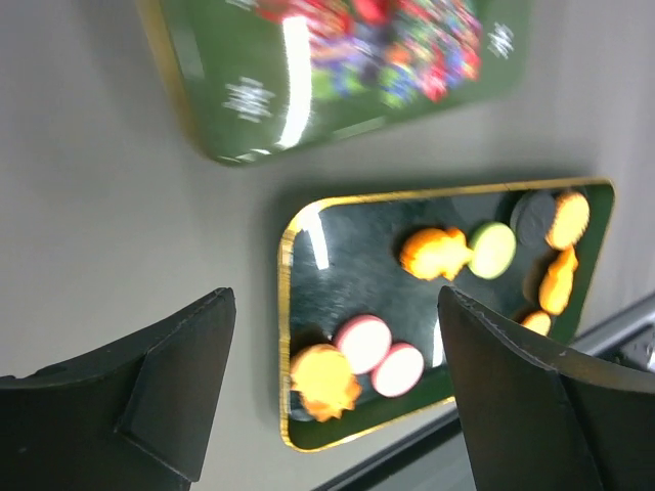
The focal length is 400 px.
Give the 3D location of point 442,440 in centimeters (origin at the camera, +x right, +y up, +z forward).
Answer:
(11.1, -19.6, 40.0)

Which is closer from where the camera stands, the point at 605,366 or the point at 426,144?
the point at 605,366

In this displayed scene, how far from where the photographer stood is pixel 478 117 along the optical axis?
27.4 centimetres

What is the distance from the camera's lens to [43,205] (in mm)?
176

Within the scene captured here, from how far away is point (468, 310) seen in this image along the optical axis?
118 mm

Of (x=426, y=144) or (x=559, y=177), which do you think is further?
(x=559, y=177)

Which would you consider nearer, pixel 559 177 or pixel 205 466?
pixel 205 466

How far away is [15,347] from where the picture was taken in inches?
7.50

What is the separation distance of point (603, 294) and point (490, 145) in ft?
0.918

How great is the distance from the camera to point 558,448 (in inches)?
2.71

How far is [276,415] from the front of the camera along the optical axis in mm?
283

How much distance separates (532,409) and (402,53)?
0.142 meters

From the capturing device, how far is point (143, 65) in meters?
0.176

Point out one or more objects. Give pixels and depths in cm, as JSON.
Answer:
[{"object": "pink cookie", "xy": [364, 342], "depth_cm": 28.0}]

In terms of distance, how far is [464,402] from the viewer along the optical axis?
0.392 feet

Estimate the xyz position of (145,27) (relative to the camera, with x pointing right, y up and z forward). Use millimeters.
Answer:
(-81, 95, 172)

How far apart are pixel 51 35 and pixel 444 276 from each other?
0.264 metres

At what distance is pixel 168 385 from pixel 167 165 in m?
0.132
